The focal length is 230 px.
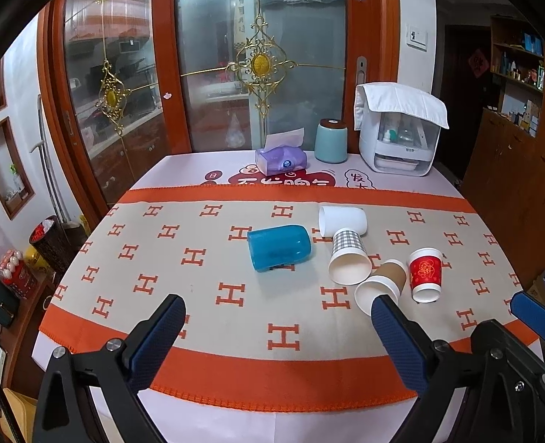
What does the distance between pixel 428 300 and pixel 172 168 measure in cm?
84.6

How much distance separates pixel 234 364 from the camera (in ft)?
0.878

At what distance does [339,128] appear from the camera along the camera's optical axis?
25.91 inches

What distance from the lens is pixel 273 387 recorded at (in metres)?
0.241

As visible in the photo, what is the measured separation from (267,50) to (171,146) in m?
0.534

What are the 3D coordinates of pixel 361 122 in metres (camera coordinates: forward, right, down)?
(0.701, 0.311, -0.351)

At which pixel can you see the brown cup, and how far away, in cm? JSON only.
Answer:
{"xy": [382, 282], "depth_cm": 28.3}

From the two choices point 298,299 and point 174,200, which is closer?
point 298,299

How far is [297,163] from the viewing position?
26.27 inches

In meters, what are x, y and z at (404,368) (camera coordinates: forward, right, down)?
(0.065, 0.053, 0.058)

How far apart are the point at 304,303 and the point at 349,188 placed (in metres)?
0.378

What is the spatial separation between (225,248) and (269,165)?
0.304m

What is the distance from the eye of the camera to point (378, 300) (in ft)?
0.333

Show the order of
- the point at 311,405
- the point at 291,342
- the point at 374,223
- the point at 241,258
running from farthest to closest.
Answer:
the point at 374,223
the point at 241,258
the point at 291,342
the point at 311,405

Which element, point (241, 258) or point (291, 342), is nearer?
point (291, 342)

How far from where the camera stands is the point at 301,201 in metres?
0.560

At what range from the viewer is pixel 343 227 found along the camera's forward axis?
0.421 metres

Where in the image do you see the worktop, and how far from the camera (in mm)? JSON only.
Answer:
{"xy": [211, 289], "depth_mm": 369}

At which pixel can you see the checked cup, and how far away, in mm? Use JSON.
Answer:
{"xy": [347, 258], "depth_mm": 350}

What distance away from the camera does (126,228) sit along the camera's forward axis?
1.652 feet
